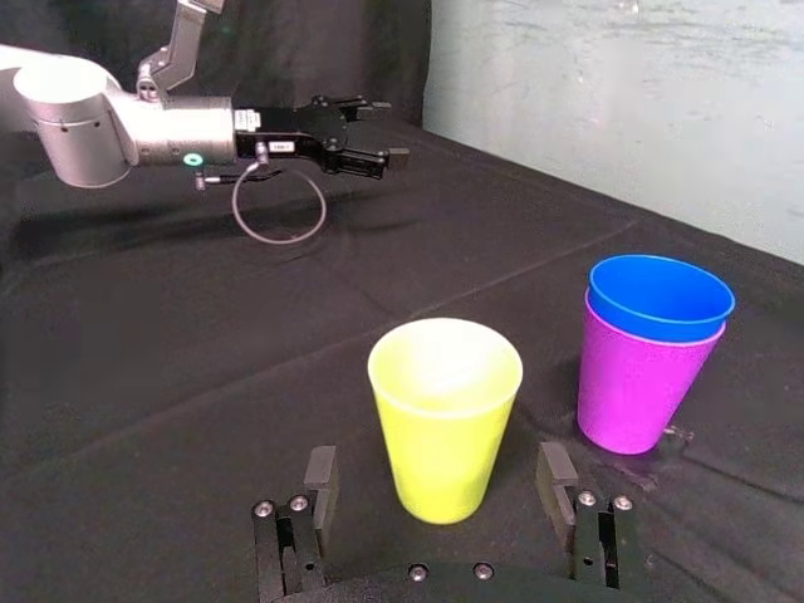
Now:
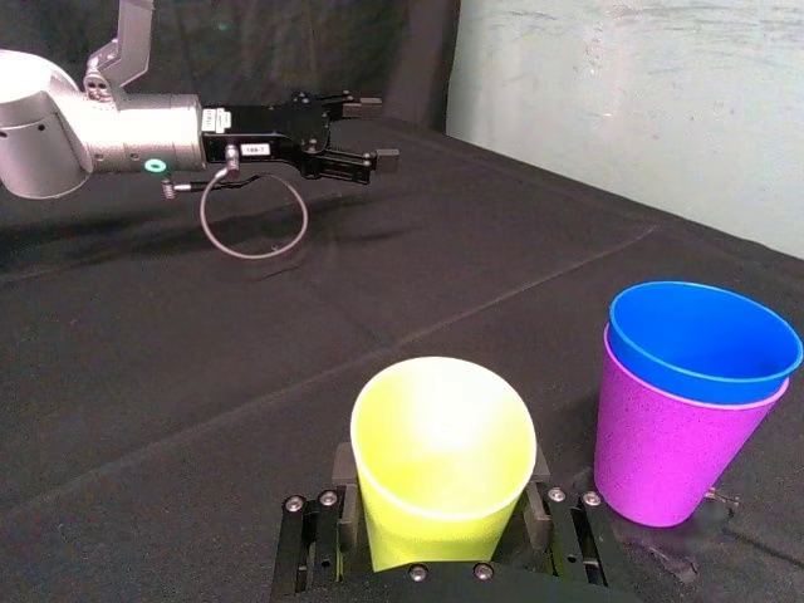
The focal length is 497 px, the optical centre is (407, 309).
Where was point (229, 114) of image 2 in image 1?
[258, 115]
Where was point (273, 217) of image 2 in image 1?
[289, 209]
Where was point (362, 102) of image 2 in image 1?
[374, 106]
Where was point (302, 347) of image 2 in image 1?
[325, 319]
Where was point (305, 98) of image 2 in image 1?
[324, 102]
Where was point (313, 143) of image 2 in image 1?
[333, 142]
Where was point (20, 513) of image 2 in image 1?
[101, 445]
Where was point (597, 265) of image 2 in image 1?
[582, 253]
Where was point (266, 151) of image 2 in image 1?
[291, 148]
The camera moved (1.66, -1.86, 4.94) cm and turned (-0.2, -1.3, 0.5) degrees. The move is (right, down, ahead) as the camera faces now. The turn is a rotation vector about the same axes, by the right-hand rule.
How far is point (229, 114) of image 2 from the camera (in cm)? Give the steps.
In image 1: (258, 115)
Lens distortion: small
With the camera's turn undone = (258, 115) rotated by (0.2, 1.3, -0.5) degrees = (268, 116)
Disparity in x = 268 − 229 = 39 px
Pixels from centre = 268 − 407 = -139 px
Depth = (focal length × move right − pixels from centre × move ahead) ÷ disparity = (497 × 1.66 − (-139) × 4.94) ÷ 39 = (825.02 − (-686.66)) ÷ 39 = 1511.68 ÷ 39 = 38.8 cm
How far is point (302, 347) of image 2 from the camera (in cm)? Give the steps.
In image 1: (325, 319)
Lens distortion: small
With the camera's turn undone = (325, 319) rotated by (0.2, 1.3, -0.5) degrees = (337, 318)
Disparity in x = 337 − 302 = 35 px
Pixels from centre = 337 − 407 = -70 px
Depth = (focal length × move right − pixels from centre × move ahead) ÷ disparity = (497 × 1.66 − (-70) × 4.94) ÷ 35 = (825.02 − (-345.8)) ÷ 35 = 1170.82 ÷ 35 = 33.5 cm
